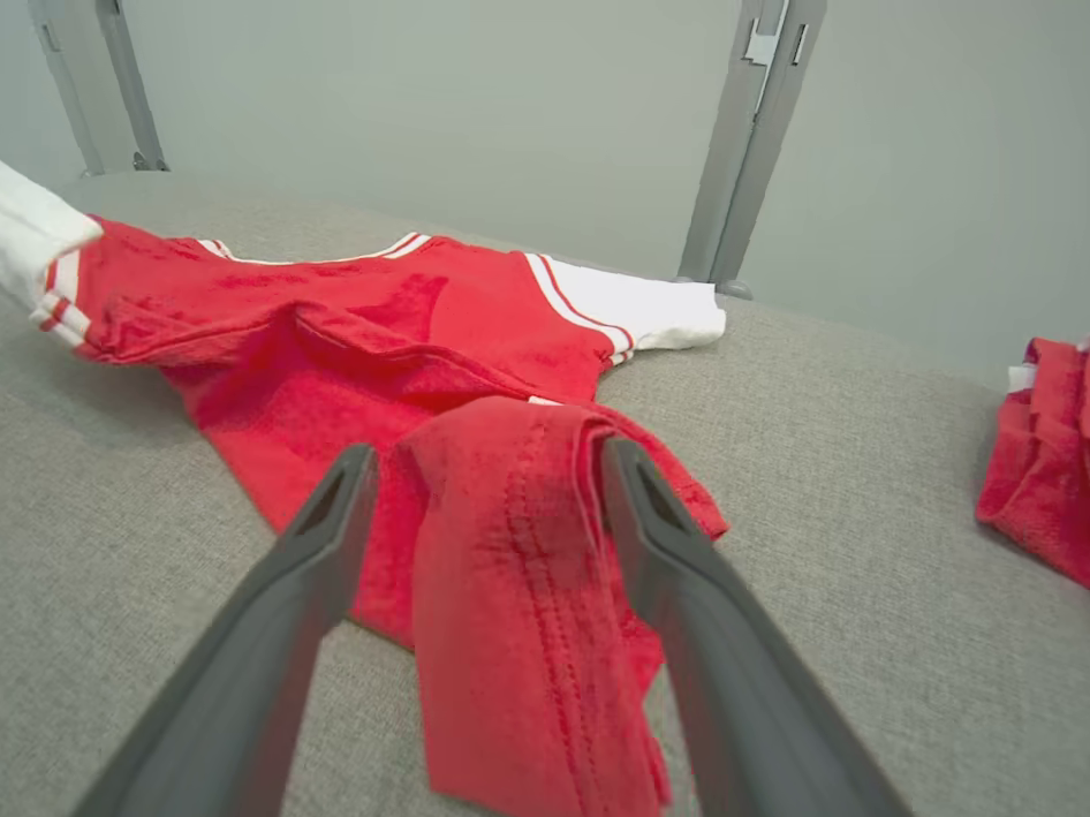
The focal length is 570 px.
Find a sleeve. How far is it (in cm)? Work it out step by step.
Location: (646, 312)
Opposite edges: (550, 303), (723, 332)
Size in the image = √((723 - 550)² + (332 - 303)²) = 175 px
Physical size ≈ 9.3 cm
Depth = focal length · physical size / size in the image = 570 · 9.3 / 175 = 30.3 cm
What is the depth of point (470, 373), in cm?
22.3
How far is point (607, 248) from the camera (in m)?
0.701
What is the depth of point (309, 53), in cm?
75.4
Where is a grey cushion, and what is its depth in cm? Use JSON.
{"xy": [1, 534], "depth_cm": 21.2}
